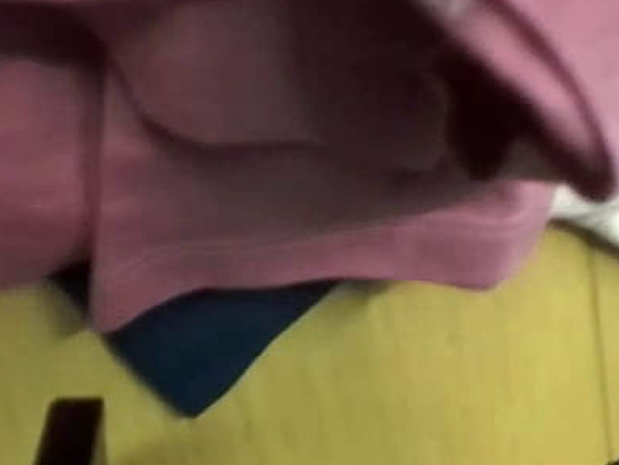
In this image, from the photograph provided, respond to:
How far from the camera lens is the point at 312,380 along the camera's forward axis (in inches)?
11.25

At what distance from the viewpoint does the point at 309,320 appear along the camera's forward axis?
0.278 meters

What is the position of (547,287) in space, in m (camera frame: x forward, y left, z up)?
(0.317, -0.063, -0.015)

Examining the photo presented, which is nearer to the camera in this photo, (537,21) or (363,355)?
(537,21)

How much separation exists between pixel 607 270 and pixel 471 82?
0.177 meters

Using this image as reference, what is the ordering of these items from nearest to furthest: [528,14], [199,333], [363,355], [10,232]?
[528,14]
[10,232]
[199,333]
[363,355]

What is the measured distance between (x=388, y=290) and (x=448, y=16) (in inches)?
6.44

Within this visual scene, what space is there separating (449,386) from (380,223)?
99 mm

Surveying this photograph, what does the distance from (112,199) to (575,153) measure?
95 mm

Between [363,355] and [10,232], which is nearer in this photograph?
[10,232]

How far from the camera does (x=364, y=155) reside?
19.9cm

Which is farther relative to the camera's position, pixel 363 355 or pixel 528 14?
pixel 363 355

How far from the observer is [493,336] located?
31.3 centimetres

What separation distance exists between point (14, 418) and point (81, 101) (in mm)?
80

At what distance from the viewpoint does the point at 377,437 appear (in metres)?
0.304

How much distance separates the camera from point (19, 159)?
0.206m

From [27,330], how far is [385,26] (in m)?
0.107

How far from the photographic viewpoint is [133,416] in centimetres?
26.2

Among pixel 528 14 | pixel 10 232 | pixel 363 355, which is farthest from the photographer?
pixel 363 355

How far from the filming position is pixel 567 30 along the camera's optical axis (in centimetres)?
12.7

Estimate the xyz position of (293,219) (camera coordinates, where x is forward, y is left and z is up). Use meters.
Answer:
(0.218, 0.003, 0.002)

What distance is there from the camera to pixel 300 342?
0.280 meters

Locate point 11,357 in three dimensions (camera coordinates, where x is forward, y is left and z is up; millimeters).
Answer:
(240, 63, -26)
